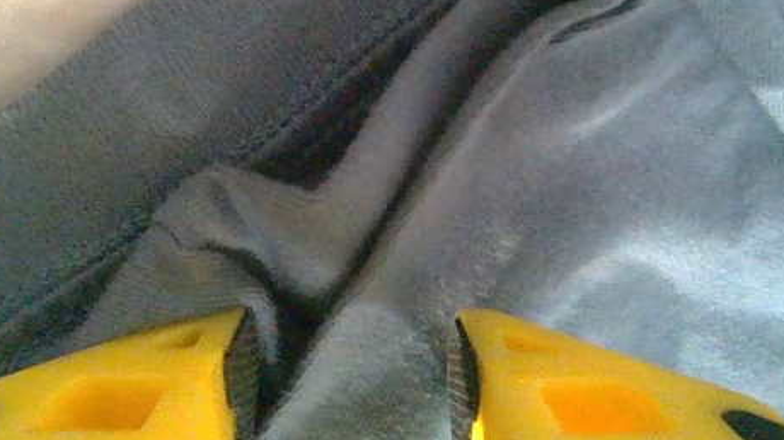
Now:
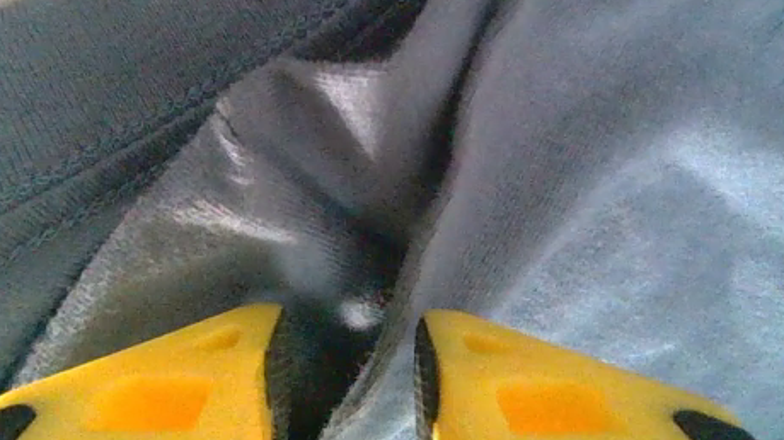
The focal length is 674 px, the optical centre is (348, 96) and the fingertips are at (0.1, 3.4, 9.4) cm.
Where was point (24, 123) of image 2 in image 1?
out of view
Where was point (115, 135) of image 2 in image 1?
[39, 280]
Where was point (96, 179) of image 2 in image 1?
[19, 329]
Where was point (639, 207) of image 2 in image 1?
[588, 300]
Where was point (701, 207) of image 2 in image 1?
[649, 292]
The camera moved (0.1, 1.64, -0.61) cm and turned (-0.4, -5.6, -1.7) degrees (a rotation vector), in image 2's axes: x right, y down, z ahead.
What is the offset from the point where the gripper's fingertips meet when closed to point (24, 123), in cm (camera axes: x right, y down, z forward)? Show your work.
Same point in image 1: out of view, so can't triangulate
Depth ≈ 8.6 cm
Right of the camera = (x - centre x) * depth / focal length = (24 - 348) * 8.6 / 674 = -4.1 cm
Down from the camera = (y - centre y) * depth / focal length = (123 - 96) * 8.6 / 674 = 0.3 cm
Offset = (right, down, depth) - fingertips = (-4.1, 0.3, 8.6) - (0.1, 3.4, 9.4) = (-4.2, -3.1, -0.8) cm
Between the fingers? no
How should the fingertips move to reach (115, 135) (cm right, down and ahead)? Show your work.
Same point in image 1: (39, 280)
Lens distortion: small
With the camera's turn undone = (39, 280) rotated by (0.4, 5.6, 1.7) degrees = (111, 260)
Shift in y = 260 - 135 = 125 px
Pixels from centre = 260 - 96 = 164 px
Depth = (focal length * move down - pixels from centre * move ahead) / shift = (674 * 1.64 - 164 * (-0.61)) / 125 = (1105.36 - (-100.04)) / 125 = 1205.4 / 125 = 9.6 cm
Right of the camera = (x - centre x) * depth / focal length = (115 - 348) * 9.6 / 674 = -3.3 cm
Down from the camera = (y - centre y) * depth / focal length = (135 - 96) * 9.6 / 674 = 0.6 cm
Offset = (right, down, depth) - fingertips = (-3.3, 0.6, 9.6) - (0.1, 3.4, 9.4) = (-3.4, -2.8, 0.2) cm
Between the fingers? no
